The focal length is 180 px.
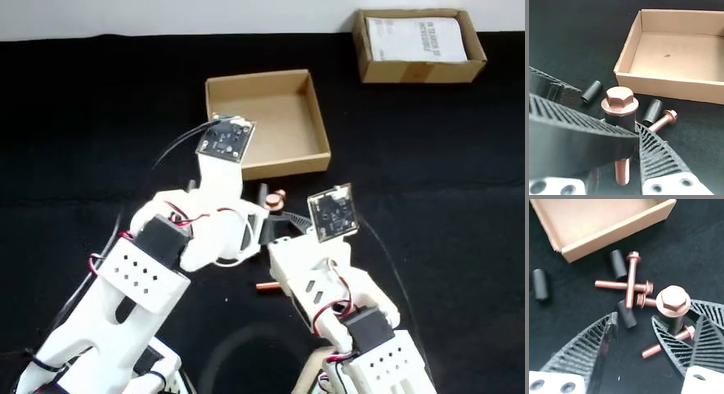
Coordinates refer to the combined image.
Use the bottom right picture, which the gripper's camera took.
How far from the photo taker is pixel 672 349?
101 mm

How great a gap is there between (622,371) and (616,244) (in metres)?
0.16

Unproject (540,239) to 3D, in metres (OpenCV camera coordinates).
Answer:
(-0.104, -0.069, 0.227)

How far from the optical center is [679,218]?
242 mm

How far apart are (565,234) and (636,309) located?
126 mm

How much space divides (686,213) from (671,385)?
0.742 feet

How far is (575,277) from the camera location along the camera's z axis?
22.9cm

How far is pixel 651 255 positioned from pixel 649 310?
0.231 feet

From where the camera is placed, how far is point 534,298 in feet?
0.73

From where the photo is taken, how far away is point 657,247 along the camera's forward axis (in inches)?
9.38

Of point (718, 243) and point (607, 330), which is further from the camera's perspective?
point (718, 243)

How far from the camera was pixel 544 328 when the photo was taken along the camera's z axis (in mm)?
223

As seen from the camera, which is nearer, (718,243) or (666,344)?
(666,344)

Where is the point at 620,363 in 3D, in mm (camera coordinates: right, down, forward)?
(-8, 83, 232)

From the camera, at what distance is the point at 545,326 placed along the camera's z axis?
22.3 centimetres

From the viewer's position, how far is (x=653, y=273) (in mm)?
237

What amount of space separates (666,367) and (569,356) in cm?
17.8

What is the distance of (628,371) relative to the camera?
23.3 centimetres

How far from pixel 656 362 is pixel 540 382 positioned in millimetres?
183

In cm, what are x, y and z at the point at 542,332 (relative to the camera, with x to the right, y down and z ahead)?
(-9.9, 4.2, 22.3)
